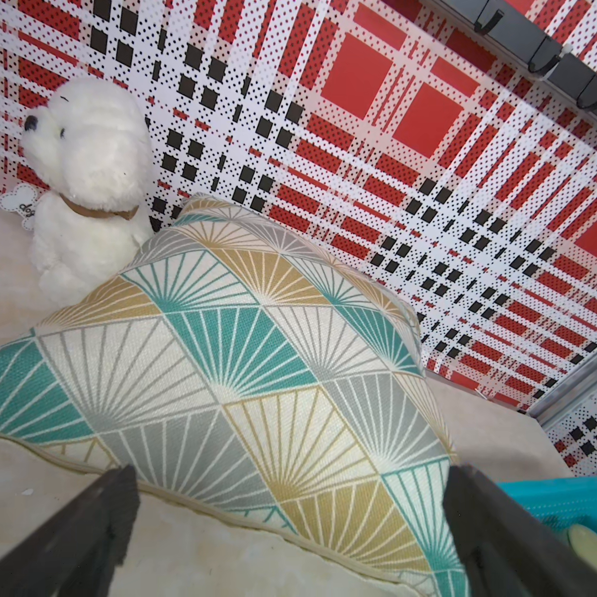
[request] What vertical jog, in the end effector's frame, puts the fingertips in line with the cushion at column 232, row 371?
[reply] 0.052 m down
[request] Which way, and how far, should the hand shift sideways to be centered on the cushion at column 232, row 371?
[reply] 0.036 m to the left
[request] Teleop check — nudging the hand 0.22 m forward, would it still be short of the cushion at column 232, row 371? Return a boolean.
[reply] false
